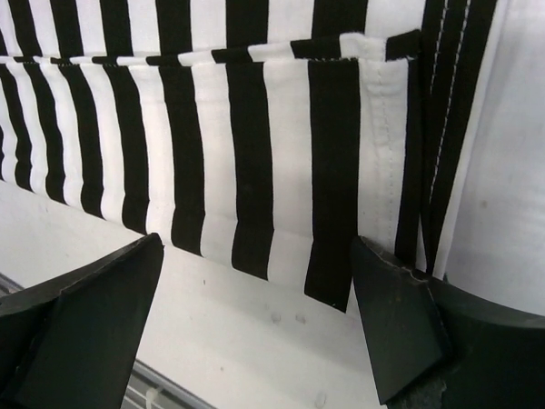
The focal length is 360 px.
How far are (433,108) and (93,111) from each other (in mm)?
183

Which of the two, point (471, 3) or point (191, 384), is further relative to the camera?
point (191, 384)

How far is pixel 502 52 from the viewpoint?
0.352ft

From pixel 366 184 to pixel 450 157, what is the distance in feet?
0.103

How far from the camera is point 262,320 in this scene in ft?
0.636

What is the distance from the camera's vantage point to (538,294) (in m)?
0.123

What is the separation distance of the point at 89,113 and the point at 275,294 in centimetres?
15.2

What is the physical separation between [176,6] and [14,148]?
19.2cm

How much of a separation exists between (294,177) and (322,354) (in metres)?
0.093

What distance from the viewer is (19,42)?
0.722 feet

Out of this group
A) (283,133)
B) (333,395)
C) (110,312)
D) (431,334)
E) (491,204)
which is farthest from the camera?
(333,395)

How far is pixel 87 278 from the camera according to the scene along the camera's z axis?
93 millimetres

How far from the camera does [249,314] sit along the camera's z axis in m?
0.198

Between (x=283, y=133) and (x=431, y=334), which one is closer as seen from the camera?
(x=431, y=334)

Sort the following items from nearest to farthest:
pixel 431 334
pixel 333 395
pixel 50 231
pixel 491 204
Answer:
1. pixel 431 334
2. pixel 491 204
3. pixel 333 395
4. pixel 50 231

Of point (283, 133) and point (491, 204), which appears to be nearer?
point (491, 204)

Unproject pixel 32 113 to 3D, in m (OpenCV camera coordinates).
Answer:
(-0.163, -0.062, 0.238)

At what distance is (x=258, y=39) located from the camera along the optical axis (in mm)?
144

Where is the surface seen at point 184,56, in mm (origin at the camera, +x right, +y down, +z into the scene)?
(-41, -68, 164)

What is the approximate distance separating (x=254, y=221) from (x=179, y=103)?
0.069 m

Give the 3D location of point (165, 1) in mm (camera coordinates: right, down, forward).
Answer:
(-48, -92, 159)

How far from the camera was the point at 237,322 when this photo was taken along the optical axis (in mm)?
204

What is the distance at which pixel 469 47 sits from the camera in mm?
110
